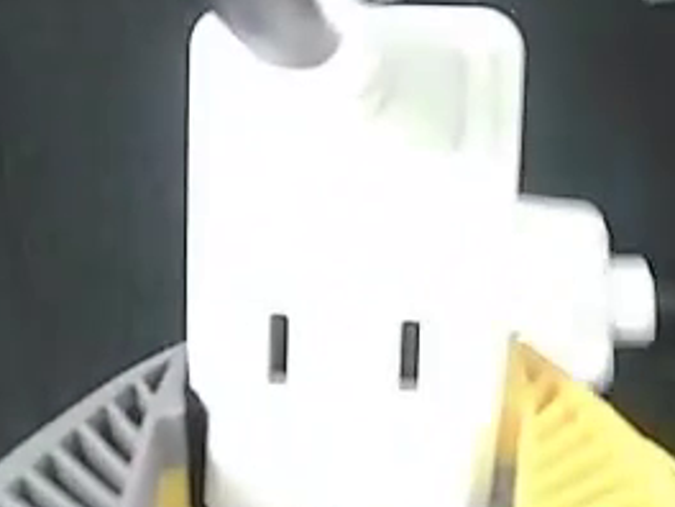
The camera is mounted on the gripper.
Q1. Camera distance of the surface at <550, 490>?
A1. 10.9 cm.

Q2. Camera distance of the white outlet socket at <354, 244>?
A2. 11.6 cm.

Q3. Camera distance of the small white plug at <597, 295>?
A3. 18.0 cm.

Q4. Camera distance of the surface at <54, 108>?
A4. 21.3 cm.

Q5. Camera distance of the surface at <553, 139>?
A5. 19.9 cm.

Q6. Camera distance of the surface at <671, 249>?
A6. 19.5 cm.

